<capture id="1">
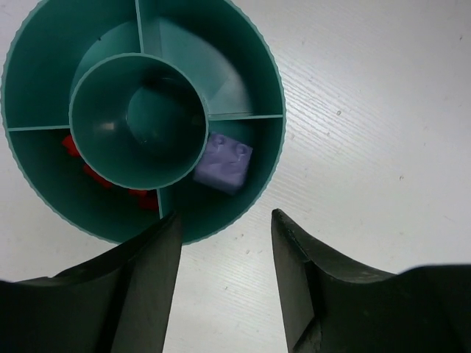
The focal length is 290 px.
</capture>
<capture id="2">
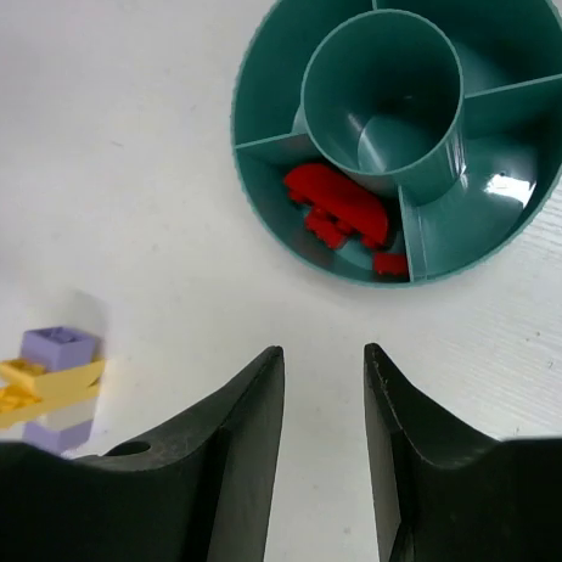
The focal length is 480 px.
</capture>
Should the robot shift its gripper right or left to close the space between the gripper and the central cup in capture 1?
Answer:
left
